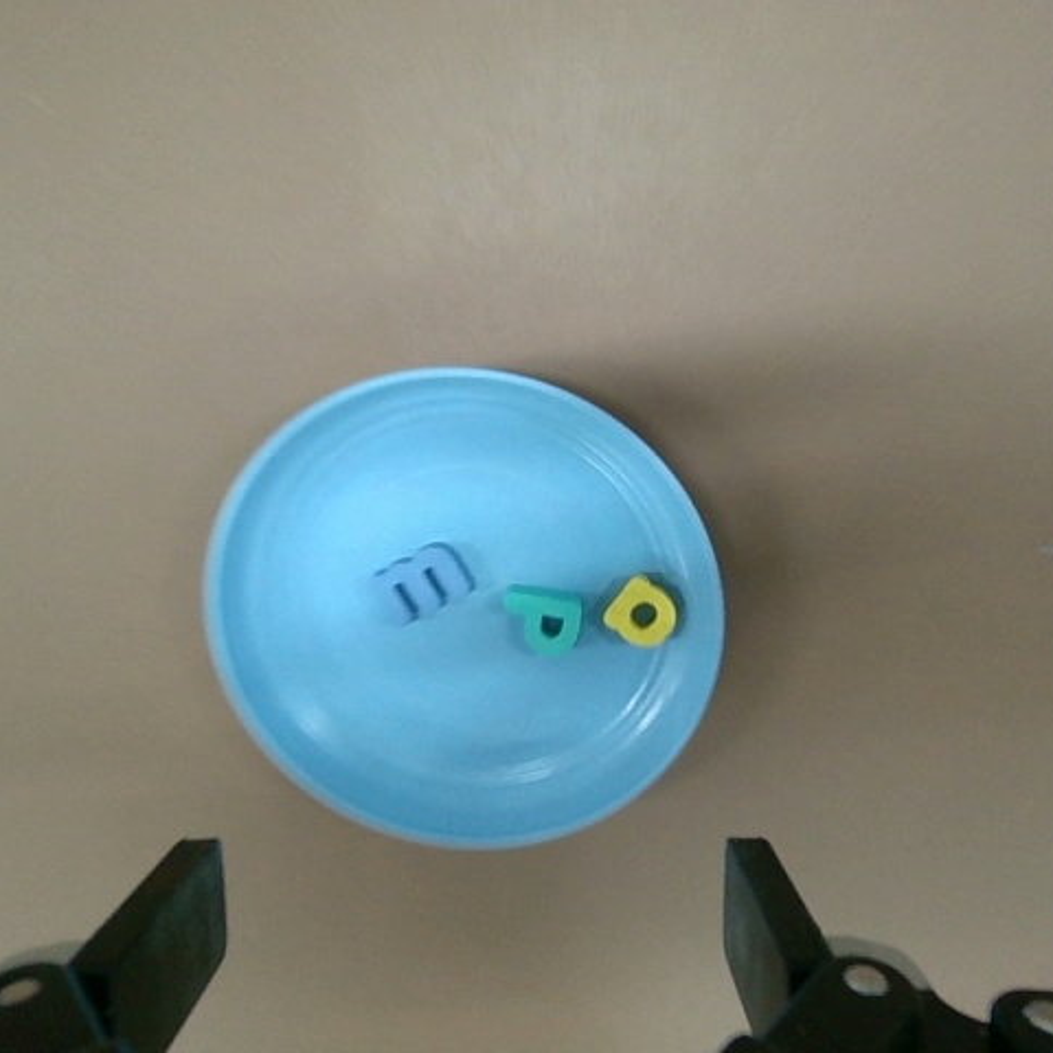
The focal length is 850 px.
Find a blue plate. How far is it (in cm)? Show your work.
Pixel: (303, 659)
Opposite edges: (207, 608), (722, 608)
Apparent size = 722 - 207 = 515 px
Actual size ≈ 19.6 cm
Depth = focal length * actual size / apparent size = 850 * 19.6 / 515 = 32.3 cm
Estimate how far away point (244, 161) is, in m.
0.303
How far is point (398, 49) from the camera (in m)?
0.289
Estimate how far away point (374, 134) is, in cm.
29.8
